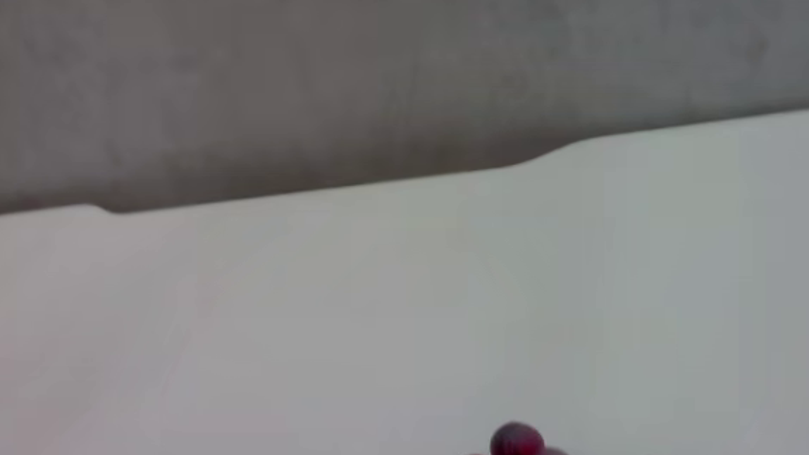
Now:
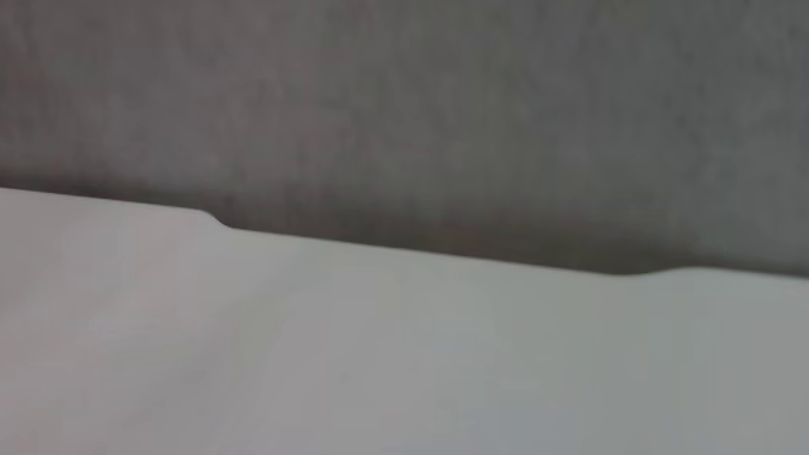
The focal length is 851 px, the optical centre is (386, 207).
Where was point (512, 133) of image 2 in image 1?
[372, 47]
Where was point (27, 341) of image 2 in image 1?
out of view
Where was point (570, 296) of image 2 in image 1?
[462, 197]
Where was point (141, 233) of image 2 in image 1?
[25, 242]
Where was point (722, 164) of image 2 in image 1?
[581, 27]
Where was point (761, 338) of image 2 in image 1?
[651, 190]
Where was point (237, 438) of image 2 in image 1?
[140, 418]
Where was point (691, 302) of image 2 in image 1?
[580, 173]
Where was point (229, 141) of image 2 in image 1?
[94, 126]
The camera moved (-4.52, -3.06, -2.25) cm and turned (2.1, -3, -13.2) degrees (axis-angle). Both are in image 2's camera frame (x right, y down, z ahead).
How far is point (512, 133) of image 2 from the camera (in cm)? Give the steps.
Same point in image 1: (372, 47)
Lens distortion: small
Without the rotation = (372, 47) rotated by (-2.1, 3, 13.2) degrees = (449, 85)
Shift in x = 449 - 512 = -63 px
Pixels from centre = 449 - 386 = 63 px
Depth = (focal length * move right - pixels from centre * move ahead) / shift = (851 * (-4.52) - 63 * (-2.25)) / (-63) = (-3846.52 - (-141.75)) / (-63) = -3704.77 / (-63) = 58.8 cm
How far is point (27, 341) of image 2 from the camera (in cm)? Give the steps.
Same point in image 1: out of view, so can't triangulate
Estimated depth ≈ 57.5 cm
